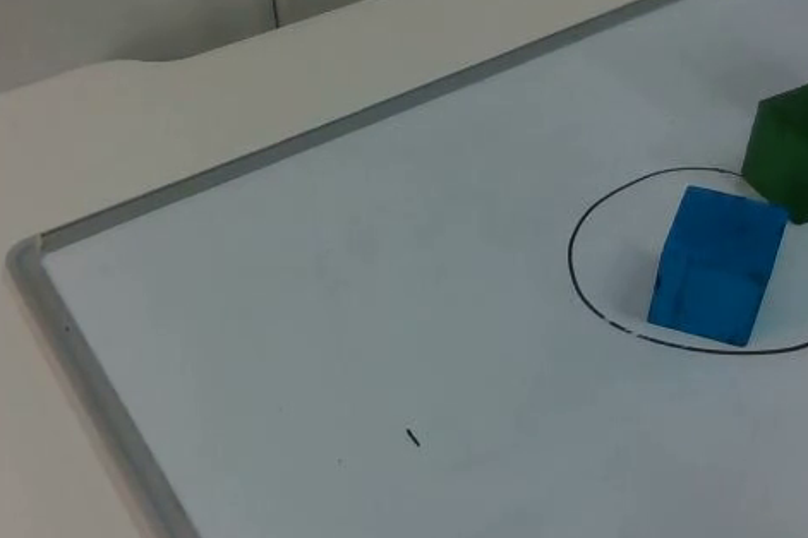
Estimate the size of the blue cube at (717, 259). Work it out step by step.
Physical size ≈ 6.7 cm
Opposite edges: (696, 334), (736, 196)
Apparent size = √((736 − 696)² + (334 − 196)²) = 144 px
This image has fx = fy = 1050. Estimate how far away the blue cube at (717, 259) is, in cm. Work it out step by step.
Depth = focal length × physical size ÷ apparent size = 1050 × 6.7 ÷ 144 = 48.9 cm
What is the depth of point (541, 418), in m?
0.489
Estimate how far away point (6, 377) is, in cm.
52.3
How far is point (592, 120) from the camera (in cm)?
63.8
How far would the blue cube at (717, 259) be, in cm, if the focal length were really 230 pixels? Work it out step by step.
Depth = focal length × physical size ÷ apparent size = 230 × 6.7 ÷ 144 = 10.7 cm
